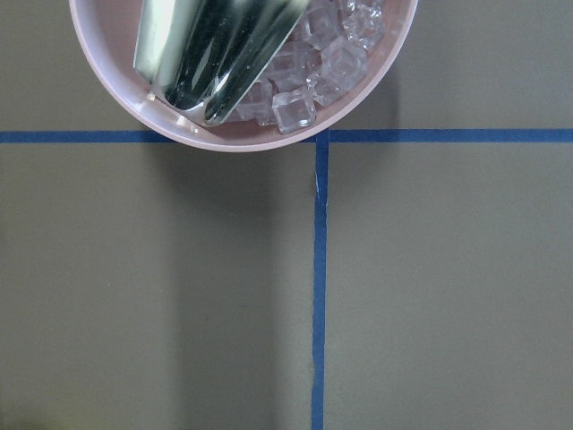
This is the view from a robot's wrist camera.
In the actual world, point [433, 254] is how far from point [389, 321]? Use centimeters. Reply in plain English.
Looks like 6 centimeters.

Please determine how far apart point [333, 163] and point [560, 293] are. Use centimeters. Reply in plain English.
Just about 20 centimeters.

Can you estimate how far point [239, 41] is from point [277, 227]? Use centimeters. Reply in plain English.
Straight line: 14 centimeters.

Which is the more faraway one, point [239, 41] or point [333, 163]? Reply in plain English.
Looks like point [333, 163].

